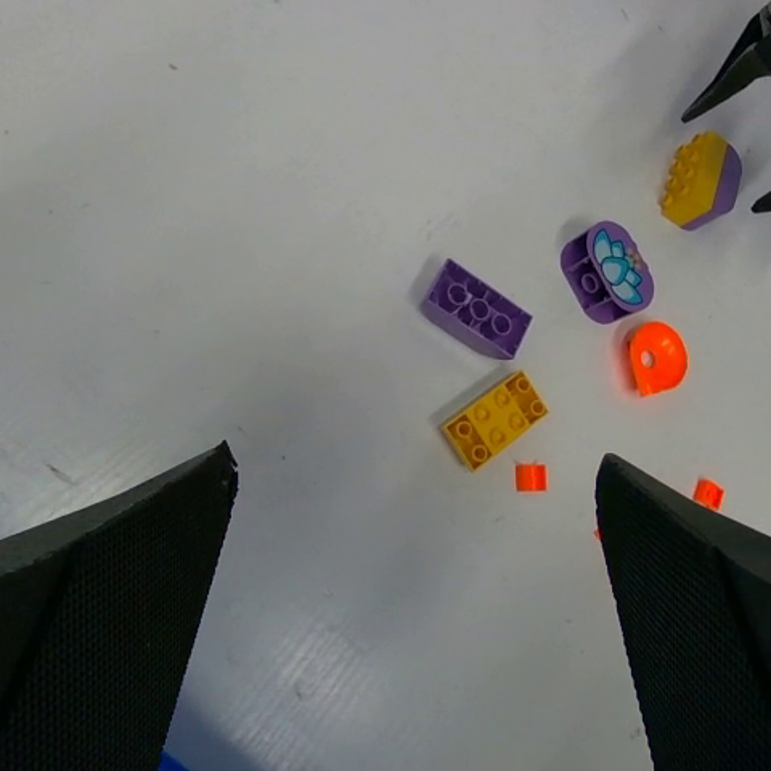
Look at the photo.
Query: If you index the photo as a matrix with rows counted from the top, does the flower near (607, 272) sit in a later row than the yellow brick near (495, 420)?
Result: No
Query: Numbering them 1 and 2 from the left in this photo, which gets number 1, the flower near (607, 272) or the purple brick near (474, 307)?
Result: The purple brick
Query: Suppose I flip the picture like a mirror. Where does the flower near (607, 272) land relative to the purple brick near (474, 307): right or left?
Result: Left
